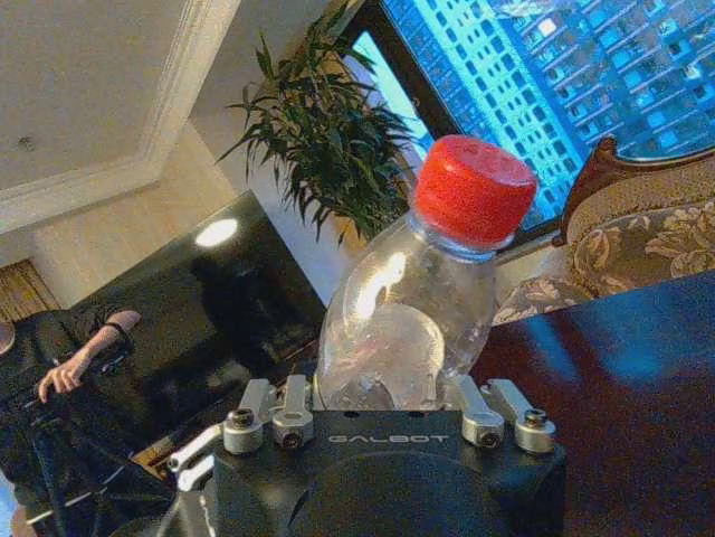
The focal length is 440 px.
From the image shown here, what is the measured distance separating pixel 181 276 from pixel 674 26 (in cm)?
233.4

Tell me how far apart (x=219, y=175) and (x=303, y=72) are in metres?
0.703

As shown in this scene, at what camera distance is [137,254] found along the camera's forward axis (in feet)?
8.385

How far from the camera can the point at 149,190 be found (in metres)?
2.658

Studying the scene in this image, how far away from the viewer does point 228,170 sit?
2357 millimetres

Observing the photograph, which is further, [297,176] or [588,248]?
[297,176]

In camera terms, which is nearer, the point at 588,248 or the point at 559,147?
the point at 588,248

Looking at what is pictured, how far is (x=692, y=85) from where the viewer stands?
1.677 meters

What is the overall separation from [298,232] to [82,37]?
4.314 feet

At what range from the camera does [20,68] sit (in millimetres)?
1559

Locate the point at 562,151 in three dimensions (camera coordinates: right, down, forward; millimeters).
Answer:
(1003, -561, 2066)

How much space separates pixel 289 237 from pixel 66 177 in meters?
1.222

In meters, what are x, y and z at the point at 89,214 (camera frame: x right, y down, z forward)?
(-1.486, -0.313, 2.459)

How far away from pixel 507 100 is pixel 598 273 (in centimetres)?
116.8

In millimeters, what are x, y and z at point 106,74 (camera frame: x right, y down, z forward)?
(-1030, -820, 1821)

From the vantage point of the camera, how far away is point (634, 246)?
121.4cm

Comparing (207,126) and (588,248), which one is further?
(207,126)

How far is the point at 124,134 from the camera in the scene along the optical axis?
2.280 m

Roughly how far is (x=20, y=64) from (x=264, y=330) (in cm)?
144.7

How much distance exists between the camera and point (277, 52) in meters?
2.146

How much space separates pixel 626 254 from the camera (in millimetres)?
1230
